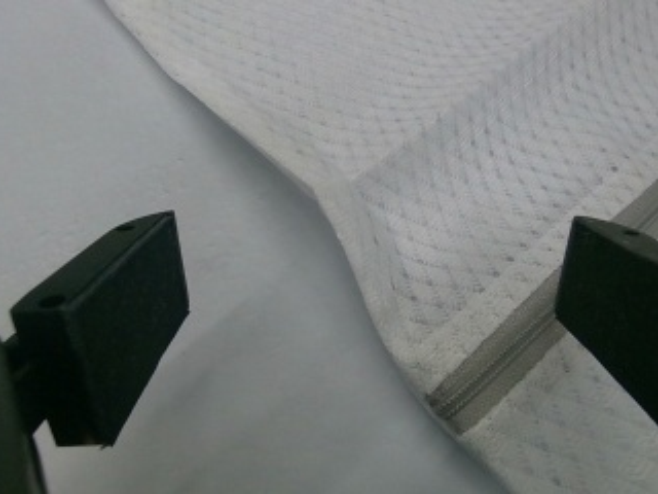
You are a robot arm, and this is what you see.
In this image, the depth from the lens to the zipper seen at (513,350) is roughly 12 centimetres.
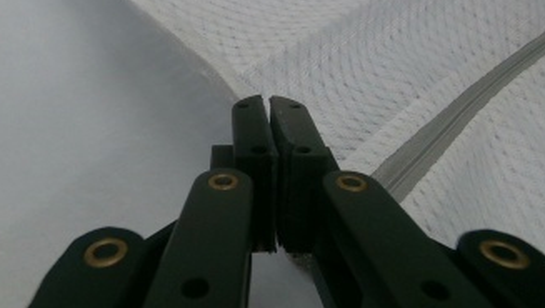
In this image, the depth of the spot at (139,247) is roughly 6 centimetres.
